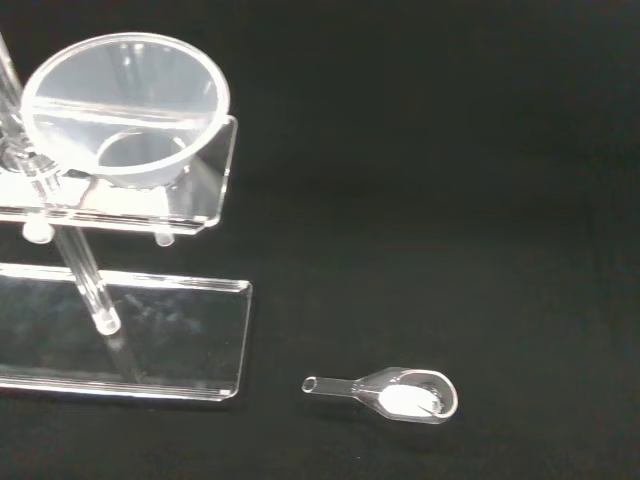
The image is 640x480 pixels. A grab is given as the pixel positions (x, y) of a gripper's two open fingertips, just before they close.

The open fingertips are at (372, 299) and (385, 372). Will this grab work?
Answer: No

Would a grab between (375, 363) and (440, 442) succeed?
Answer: Yes

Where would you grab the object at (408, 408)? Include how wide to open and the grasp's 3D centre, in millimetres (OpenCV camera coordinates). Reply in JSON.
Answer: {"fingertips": [[401, 428], [402, 361]], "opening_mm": 50, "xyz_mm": [56, 109, 434]}

